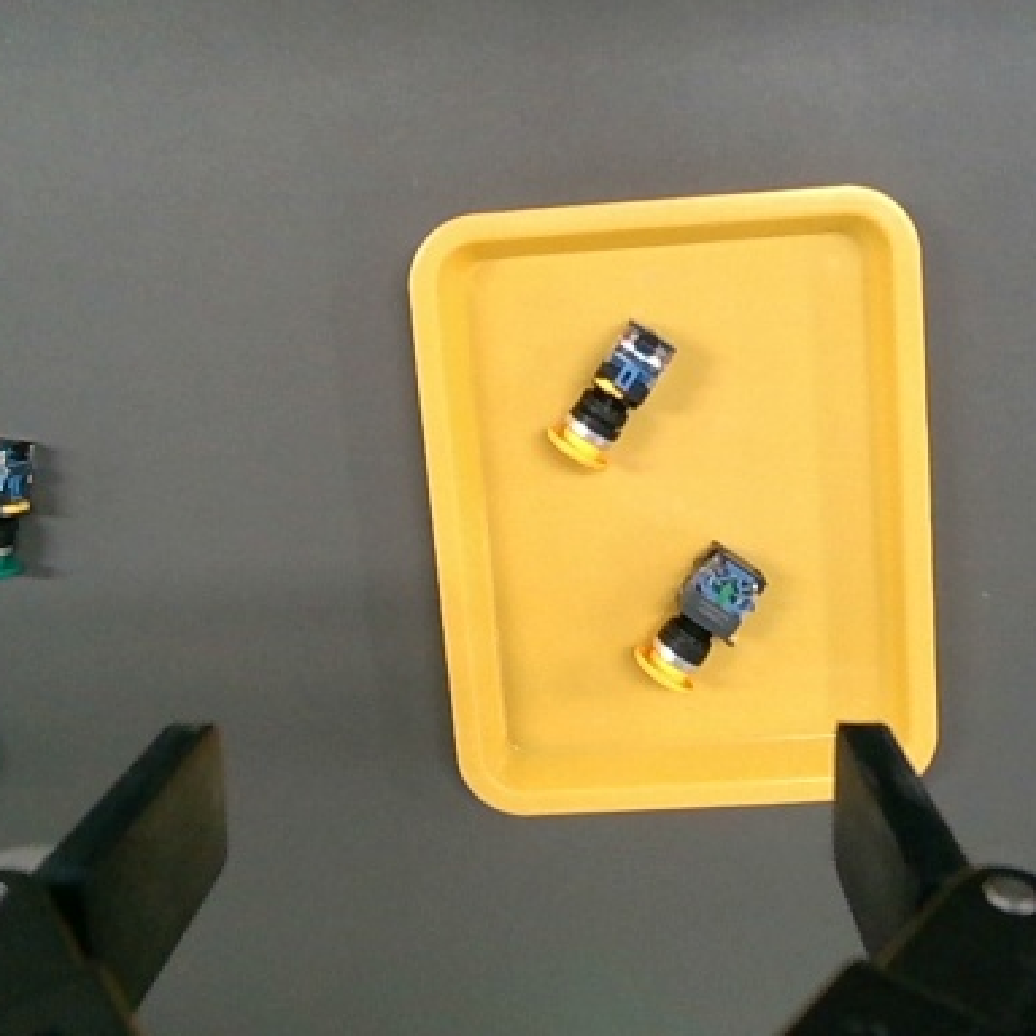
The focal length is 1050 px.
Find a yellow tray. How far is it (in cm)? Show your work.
Location: (775, 443)
Edge pixels: (659, 200), (703, 805)
Size in the image = √((703 - 659)² + (805 - 200)²) = 607 px
Real size ≈ 33.4 cm
Depth = focal length × real size / size in the image = 1050 × 33.4 / 607 = 57.8 cm
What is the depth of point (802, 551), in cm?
58.8
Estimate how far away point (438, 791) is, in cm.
62.1
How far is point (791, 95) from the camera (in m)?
0.557
